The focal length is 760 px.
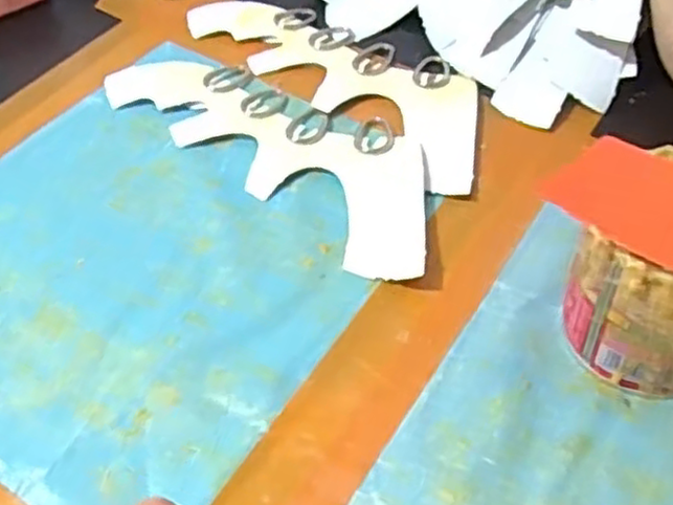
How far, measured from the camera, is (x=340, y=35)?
45.9cm

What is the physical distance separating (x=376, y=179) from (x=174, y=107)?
131mm

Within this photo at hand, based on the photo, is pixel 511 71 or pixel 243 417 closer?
pixel 243 417

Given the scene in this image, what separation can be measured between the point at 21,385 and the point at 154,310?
0.06m

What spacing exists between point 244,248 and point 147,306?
0.171 feet

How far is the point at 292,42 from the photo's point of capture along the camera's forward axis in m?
0.46

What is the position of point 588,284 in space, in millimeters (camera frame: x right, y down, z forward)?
(94, 12, 282)

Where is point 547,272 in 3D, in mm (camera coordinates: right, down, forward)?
(94, 9, 337)

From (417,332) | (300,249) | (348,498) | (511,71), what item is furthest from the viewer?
(511,71)

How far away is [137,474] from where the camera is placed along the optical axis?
0.948ft

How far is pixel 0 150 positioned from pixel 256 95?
5.72 inches

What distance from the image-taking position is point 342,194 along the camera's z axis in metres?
0.38

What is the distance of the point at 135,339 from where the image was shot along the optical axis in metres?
0.33

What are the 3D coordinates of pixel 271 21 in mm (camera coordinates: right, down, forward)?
(-40, -143, 467)

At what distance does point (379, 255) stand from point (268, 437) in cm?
9.7

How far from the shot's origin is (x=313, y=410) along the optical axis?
30.2 centimetres

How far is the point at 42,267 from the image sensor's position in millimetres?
359

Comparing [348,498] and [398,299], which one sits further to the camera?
[398,299]

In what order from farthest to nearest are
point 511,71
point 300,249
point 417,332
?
point 511,71
point 300,249
point 417,332

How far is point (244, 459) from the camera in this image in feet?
0.95

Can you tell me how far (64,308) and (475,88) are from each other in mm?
244

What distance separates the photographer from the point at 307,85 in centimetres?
43.0
